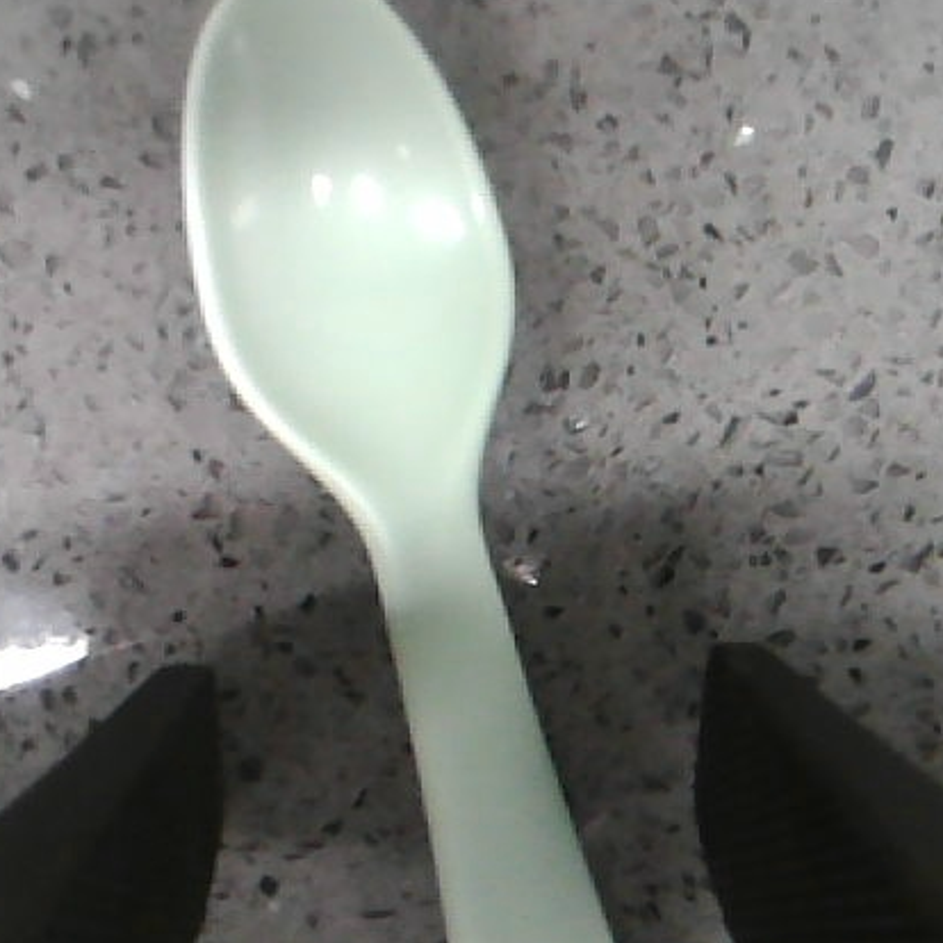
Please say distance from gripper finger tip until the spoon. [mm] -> 54 mm
